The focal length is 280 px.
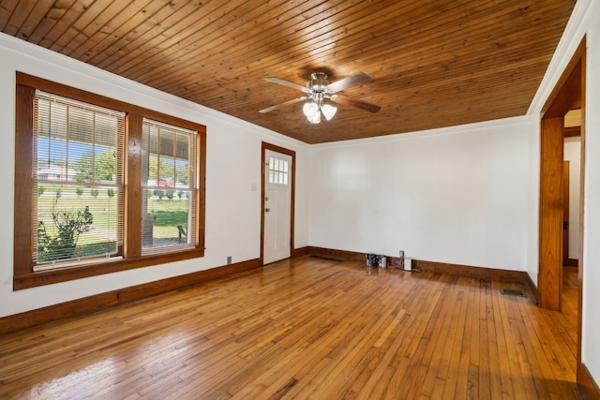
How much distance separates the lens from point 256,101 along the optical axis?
3916 millimetres

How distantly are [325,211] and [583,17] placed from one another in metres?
5.02

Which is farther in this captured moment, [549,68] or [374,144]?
[374,144]

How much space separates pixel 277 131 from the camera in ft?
18.3

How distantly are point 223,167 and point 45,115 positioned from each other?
2236 millimetres

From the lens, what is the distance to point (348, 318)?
3037mm

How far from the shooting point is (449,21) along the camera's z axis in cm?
211

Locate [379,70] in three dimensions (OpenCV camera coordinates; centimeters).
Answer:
(83, -136, 292)

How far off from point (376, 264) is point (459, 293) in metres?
1.77

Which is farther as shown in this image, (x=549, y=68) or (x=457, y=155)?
(x=457, y=155)

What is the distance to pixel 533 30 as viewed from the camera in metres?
2.20

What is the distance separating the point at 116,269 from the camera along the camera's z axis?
3264mm

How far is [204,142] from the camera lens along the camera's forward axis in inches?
168

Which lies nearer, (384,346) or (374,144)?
(384,346)

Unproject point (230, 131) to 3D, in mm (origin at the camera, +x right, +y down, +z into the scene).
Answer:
(-1185, -1161, 4711)

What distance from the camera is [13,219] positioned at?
256 centimetres

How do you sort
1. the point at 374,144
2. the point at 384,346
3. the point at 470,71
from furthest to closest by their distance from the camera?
the point at 374,144 > the point at 470,71 > the point at 384,346

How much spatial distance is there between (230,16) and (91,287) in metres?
3.10

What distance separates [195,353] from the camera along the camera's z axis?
229 cm

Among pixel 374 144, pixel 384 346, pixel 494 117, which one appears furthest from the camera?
pixel 374 144

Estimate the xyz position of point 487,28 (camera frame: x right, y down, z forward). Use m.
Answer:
(1.48, -1.35, 2.18)

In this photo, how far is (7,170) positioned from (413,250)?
18.8ft

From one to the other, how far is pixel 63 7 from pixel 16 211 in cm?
184
